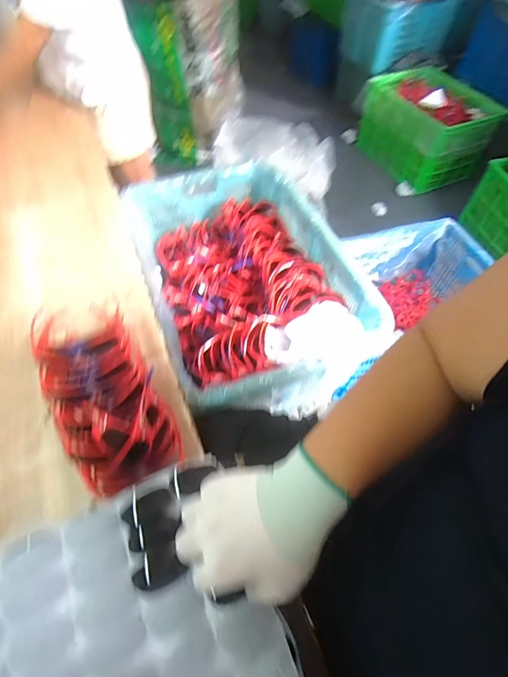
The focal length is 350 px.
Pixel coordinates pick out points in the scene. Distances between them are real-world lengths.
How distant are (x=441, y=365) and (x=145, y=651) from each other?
37.3cm

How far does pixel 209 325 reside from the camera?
87.8cm

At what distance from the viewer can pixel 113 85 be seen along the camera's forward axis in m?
1.134

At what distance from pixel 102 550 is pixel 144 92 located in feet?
4.570

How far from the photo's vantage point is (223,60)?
184.9 centimetres

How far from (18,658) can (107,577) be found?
8.5 cm

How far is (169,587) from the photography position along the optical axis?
0.342 meters

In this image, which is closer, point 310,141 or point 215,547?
point 215,547

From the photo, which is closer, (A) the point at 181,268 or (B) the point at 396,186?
(A) the point at 181,268

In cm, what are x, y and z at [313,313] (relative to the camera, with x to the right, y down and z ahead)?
(13.1, -5.6, 76.6)

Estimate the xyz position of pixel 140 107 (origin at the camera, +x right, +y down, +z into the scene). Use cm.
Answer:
(-39.4, -80.3, 121.1)

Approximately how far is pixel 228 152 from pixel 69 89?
65.6 centimetres

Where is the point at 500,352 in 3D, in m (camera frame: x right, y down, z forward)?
(0.206, 0.012, 0.291)

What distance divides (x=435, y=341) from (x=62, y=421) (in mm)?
458

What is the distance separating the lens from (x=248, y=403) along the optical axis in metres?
0.633

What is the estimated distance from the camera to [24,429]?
527 mm

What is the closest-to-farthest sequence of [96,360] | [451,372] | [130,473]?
[451,372] < [130,473] < [96,360]

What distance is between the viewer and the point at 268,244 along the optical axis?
0.962m

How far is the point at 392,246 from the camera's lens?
1.348 m

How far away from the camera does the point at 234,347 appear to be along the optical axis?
754mm

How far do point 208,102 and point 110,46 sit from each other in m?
1.003

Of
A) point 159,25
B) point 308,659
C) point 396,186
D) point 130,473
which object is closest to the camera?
point 308,659

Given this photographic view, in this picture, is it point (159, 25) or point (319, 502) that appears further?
point (159, 25)
